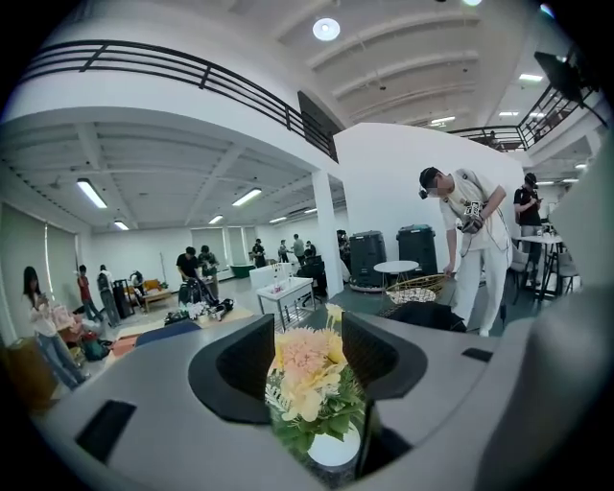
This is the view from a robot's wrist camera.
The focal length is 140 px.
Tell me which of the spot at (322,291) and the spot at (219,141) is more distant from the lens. The spot at (322,291)
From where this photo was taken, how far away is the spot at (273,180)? 324 cm
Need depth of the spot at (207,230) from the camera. 497 cm
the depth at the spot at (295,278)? 219 cm
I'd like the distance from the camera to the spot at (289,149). 188 cm
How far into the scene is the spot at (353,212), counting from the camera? 316 cm
